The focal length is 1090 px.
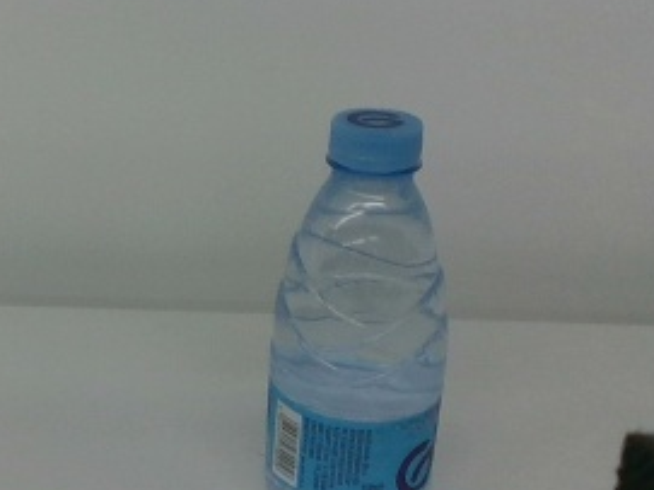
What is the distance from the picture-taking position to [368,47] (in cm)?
61.4

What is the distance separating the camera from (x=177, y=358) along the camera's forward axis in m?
0.567

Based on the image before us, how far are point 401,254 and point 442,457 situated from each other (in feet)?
0.517

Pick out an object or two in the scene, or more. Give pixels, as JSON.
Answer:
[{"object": "water bottle", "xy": [360, 334]}]

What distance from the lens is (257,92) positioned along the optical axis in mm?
619

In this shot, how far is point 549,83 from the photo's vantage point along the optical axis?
634 mm

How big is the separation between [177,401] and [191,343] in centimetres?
5.9

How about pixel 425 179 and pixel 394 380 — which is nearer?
pixel 394 380

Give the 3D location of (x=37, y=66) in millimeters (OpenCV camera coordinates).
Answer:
(-162, -101, 600)

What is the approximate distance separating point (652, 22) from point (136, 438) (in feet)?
1.177

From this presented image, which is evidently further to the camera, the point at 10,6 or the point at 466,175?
the point at 466,175

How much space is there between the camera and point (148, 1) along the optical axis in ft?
1.942

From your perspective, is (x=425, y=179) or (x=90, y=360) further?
(x=425, y=179)

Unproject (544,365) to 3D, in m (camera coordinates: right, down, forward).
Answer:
(0.111, 0.063, 0.585)

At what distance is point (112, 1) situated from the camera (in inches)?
23.22

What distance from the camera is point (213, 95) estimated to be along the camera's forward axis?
2.024 feet

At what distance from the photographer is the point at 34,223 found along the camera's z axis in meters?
0.637

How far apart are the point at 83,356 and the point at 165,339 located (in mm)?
47
